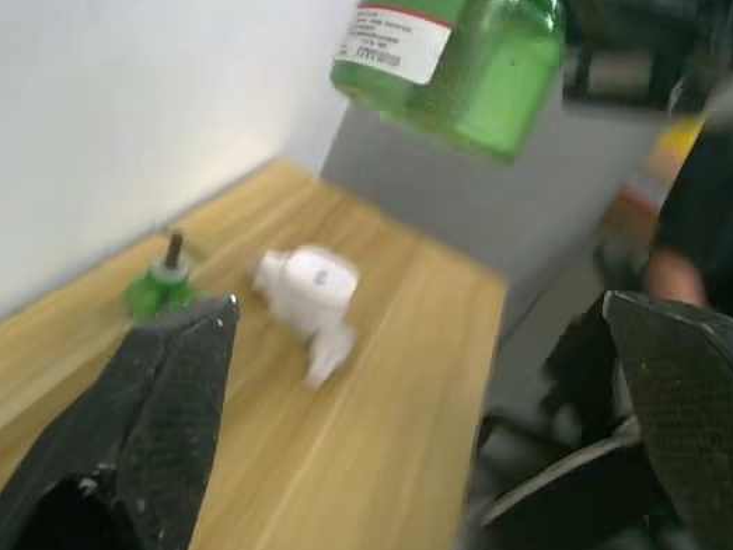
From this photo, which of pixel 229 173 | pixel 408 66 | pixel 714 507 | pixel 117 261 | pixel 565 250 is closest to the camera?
pixel 714 507

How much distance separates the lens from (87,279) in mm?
371

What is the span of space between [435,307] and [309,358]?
16.5 centimetres

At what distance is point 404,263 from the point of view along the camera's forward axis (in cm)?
56.2

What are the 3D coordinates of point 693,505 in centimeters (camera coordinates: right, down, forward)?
(4.5, 3.2, 7.4)

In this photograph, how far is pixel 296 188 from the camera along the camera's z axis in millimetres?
590

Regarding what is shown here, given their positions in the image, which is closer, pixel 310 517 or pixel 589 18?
pixel 589 18

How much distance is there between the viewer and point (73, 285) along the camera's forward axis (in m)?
0.36

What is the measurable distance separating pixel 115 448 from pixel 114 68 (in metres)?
0.29

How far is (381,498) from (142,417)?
292 mm

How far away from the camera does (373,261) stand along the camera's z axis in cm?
53.8

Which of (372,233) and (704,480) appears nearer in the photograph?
(704,480)

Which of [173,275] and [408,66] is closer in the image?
[408,66]

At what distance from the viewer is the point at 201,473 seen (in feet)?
0.26

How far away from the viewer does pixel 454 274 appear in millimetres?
588

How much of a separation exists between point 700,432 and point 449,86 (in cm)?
9.8

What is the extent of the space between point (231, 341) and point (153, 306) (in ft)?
0.83

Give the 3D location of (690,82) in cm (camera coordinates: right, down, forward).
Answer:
(9.7, -5.8, 16.2)

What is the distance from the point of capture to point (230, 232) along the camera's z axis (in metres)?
0.48

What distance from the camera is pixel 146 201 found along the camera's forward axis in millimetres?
406

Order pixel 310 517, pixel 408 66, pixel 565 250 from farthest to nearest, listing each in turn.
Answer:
1. pixel 565 250
2. pixel 310 517
3. pixel 408 66

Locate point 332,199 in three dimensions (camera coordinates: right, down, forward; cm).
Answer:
(-3.8, -8.3, 60.4)

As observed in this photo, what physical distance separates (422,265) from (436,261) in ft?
0.09
